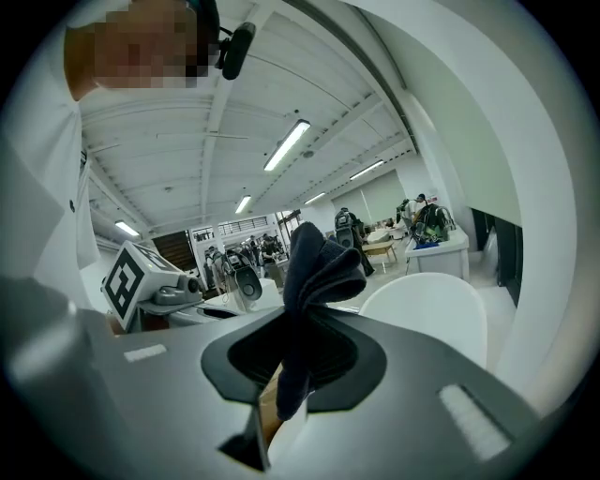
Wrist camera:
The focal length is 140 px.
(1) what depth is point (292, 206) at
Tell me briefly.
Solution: Estimated at 490 cm.
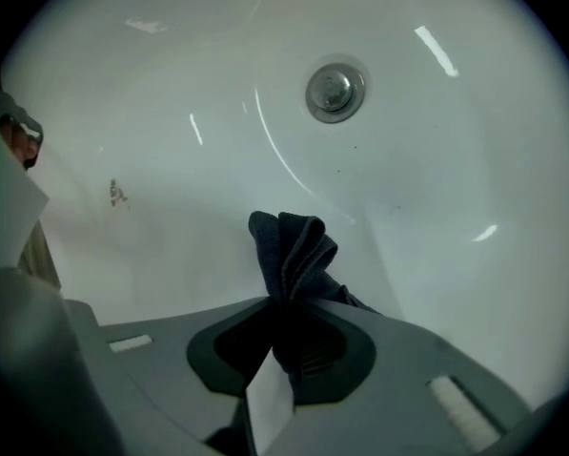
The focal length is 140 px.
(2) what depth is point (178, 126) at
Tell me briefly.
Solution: Estimated at 14 cm.
